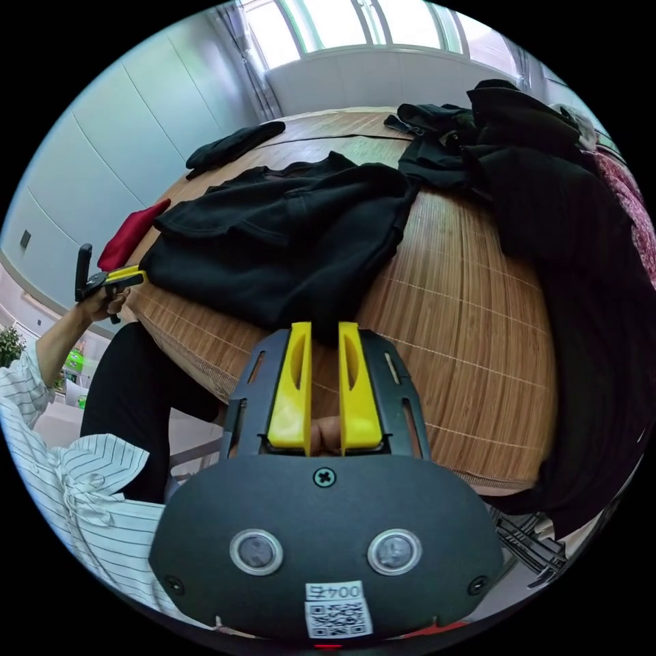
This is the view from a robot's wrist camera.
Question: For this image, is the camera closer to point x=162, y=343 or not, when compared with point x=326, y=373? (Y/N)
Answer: N

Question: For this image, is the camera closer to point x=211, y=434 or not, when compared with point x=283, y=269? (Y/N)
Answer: N

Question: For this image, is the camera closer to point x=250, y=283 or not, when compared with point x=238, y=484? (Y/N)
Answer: N

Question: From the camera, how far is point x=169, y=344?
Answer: 26.7 centimetres

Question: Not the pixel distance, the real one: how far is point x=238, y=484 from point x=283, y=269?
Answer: 23.7 centimetres

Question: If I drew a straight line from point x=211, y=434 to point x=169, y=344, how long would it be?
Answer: 81.3 centimetres

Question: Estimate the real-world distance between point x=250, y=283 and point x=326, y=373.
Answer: 15.5 centimetres

